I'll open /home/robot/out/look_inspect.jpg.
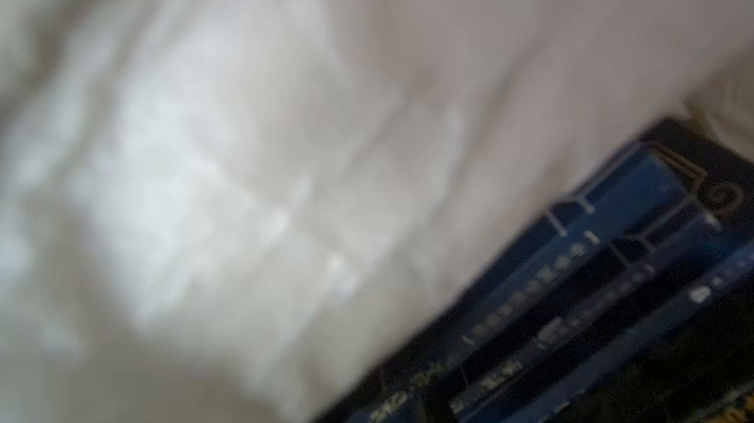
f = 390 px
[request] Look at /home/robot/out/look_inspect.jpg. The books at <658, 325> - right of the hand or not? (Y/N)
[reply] Y
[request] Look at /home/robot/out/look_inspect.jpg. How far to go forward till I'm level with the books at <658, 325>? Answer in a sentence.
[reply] The approach depth from the fingertips to the books at <658, 325> is about 0.011 metres.
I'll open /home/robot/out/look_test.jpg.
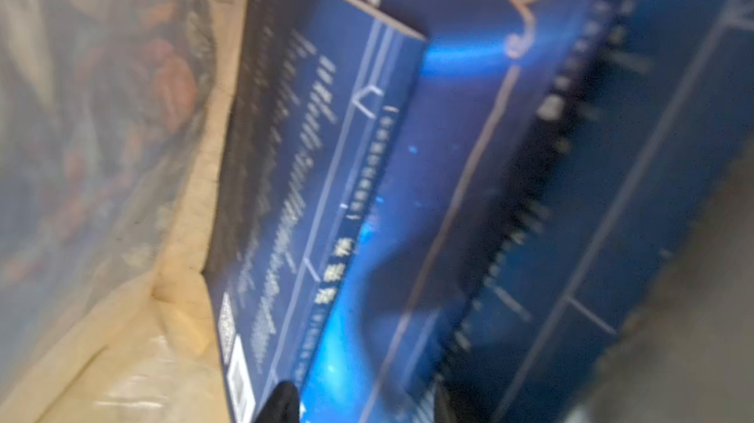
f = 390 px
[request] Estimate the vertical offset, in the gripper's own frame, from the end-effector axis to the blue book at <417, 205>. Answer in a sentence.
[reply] The up/down offset of the blue book at <417, 205> from the tool axis, in the gripper's own frame, is 0.042 metres up.
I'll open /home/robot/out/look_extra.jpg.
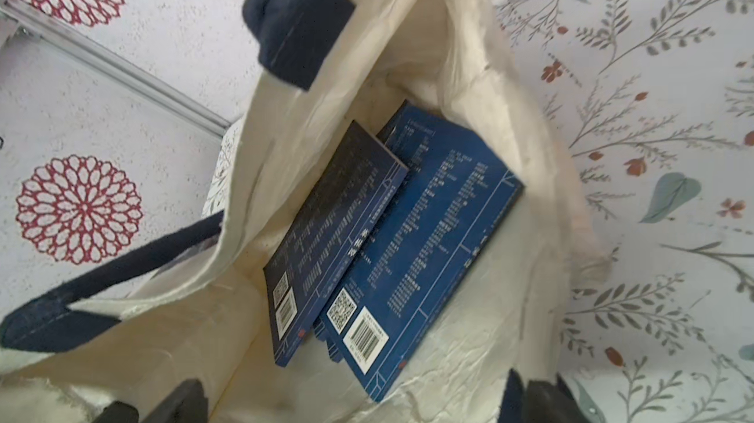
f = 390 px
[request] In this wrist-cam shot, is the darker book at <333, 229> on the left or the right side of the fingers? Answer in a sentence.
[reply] Measured against the claw, the darker book at <333, 229> lies left.
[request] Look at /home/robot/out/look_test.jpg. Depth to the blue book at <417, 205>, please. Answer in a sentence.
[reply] The depth of the blue book at <417, 205> is 0.093 metres.
